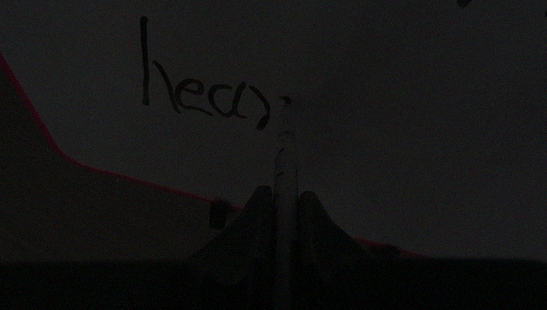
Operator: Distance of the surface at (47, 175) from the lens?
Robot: 34 cm.
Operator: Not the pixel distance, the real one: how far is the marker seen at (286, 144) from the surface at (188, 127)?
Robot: 9 cm.
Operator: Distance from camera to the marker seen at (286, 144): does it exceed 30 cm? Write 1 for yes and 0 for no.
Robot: 0
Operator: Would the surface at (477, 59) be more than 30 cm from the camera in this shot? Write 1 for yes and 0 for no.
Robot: 0
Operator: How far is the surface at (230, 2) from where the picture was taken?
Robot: 15 cm.
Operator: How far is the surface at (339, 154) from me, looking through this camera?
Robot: 21 cm.
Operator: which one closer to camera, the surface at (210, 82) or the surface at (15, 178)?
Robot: The surface at (210, 82).
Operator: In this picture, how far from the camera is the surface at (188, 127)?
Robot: 23 cm.
